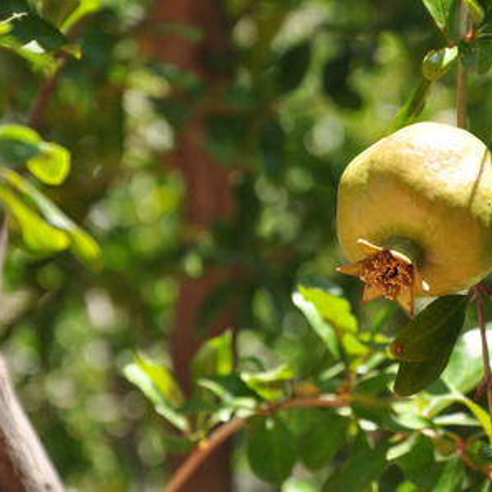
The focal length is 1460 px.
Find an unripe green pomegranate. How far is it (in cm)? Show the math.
Location: (423, 214)
Endpoints: (363, 302), (481, 143)
Size in pixels = sqrt((481 - 363)**2 + (302 - 143)**2) = 198 px
Real size ~ 7.6 cm
Distance = focal length * real size / size in pixels = 1460 * 7.6 / 198 = 56.0 cm
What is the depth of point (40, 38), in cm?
66.1
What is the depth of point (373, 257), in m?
0.570
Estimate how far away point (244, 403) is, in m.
0.778
